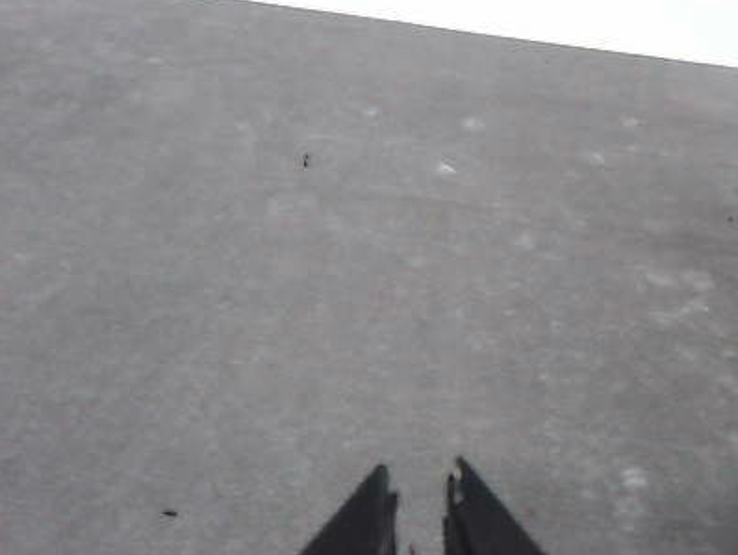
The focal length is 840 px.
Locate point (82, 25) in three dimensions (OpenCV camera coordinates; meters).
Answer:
(-0.200, -0.176, 0.609)

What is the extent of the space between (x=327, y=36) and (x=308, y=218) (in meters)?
0.280

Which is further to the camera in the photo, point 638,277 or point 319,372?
point 638,277

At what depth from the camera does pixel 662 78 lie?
2.112 feet

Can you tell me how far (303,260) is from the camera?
0.376 metres

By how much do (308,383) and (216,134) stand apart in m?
0.216

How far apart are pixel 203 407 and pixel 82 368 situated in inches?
1.85

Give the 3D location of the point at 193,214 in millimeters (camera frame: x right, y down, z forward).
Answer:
(-82, -29, 401)

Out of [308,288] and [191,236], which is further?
[191,236]

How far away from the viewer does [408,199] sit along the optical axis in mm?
436

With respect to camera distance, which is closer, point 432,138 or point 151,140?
point 151,140

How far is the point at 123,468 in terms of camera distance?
0.873 ft

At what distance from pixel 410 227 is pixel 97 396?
0.575 feet

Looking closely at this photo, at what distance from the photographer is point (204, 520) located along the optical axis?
0.251 metres

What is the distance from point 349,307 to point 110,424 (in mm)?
108

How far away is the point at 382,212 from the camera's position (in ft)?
1.381

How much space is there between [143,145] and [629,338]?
270mm

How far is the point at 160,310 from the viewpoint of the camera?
335 millimetres

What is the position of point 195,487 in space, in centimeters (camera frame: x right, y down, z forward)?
(-5.3, 6.4, 26.2)

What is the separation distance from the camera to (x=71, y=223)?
0.384 m

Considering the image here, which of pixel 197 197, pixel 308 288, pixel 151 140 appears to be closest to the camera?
pixel 308 288

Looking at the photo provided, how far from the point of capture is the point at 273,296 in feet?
1.153

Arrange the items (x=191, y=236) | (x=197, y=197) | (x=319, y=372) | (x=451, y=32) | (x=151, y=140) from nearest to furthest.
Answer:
(x=319, y=372), (x=191, y=236), (x=197, y=197), (x=151, y=140), (x=451, y=32)
